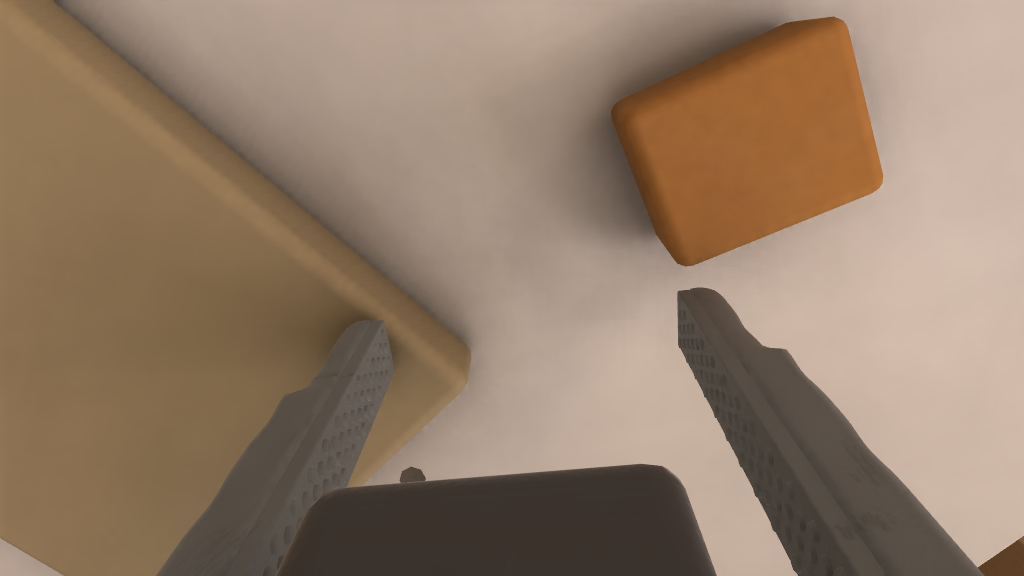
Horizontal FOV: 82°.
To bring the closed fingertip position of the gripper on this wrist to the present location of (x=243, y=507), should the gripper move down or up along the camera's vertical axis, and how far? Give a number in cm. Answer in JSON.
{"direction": "down", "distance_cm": 2.4}

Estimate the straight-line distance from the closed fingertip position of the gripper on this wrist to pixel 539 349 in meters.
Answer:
0.03

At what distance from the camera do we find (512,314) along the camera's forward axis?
196 mm

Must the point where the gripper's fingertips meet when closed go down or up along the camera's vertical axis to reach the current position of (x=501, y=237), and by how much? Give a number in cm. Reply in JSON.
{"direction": "up", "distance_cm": 2.8}

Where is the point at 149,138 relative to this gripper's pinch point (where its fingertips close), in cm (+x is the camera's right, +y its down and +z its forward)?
(-9.9, -5.1, -1.5)

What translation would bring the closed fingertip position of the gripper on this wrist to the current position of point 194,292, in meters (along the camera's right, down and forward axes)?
(-0.095, -0.011, 0.000)

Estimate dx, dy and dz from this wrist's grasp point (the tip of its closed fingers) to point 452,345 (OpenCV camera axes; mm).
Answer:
(-24, 6, 19)

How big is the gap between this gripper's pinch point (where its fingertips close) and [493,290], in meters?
0.03

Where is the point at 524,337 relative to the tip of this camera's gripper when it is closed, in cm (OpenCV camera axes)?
(-0.1, 0.4, 3.0)

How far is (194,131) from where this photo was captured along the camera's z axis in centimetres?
16.6

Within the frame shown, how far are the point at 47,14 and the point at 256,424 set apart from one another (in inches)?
4.87

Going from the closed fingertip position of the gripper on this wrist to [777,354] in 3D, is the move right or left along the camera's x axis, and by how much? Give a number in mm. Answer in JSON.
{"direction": "right", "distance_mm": 49}

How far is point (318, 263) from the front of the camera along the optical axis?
166mm

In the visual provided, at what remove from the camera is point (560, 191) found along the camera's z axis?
18.0 centimetres

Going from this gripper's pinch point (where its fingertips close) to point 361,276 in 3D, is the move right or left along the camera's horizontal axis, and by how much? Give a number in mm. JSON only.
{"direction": "left", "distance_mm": 50}

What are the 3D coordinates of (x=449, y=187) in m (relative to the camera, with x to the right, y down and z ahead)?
(-0.019, -0.030, 0.181)

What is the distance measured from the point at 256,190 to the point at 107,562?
145 mm

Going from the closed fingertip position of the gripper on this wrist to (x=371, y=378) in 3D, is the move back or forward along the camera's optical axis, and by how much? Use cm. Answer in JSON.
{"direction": "back", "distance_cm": 1.9}

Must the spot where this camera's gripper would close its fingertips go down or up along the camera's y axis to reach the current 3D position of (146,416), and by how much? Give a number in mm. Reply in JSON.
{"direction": "down", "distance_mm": 27}

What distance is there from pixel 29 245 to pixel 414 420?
4.61 inches
